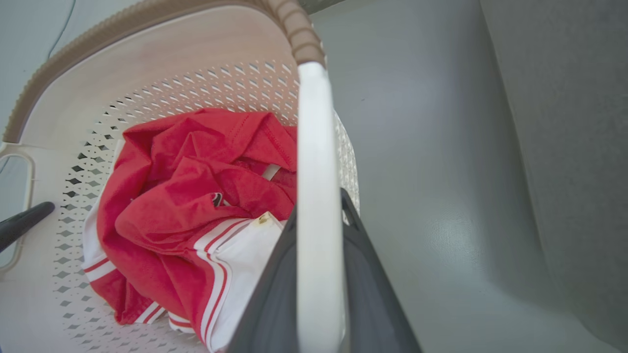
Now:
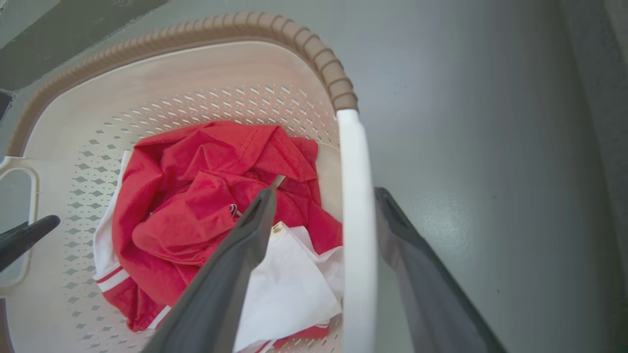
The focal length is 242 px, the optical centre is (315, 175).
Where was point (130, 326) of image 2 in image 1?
[118, 319]
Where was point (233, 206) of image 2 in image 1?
[218, 194]
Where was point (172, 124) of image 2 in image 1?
[166, 113]
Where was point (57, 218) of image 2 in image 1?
[52, 205]
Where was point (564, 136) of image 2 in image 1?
[584, 121]
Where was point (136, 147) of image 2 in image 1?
[125, 134]
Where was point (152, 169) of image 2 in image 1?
[142, 158]
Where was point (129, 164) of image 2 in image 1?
[121, 153]
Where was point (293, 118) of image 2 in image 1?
[284, 104]
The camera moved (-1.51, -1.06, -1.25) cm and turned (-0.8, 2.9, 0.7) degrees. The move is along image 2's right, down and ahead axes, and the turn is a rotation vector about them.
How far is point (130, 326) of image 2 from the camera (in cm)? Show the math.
Match in image 1: (118, 319)
Lens distortion: too large to triangulate
Depth by eye ~ 21.0 cm
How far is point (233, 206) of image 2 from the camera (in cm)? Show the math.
Match in image 1: (218, 194)
Lens distortion: small
With the camera's turn undone = (218, 194) rotated by (0.8, -2.9, -0.7) degrees = (204, 192)
Shift in x = 204 - 233 = -29 px
Pixels from centre = 204 - 315 = -111 px
Depth = (focal length * move right - pixels from centre * move ahead) / shift = (242 * (-1.51) - (-111) * (-1.25)) / (-29) = (-365.42 - 138.75) / (-29) = -504.17 / (-29) = 17.4 cm
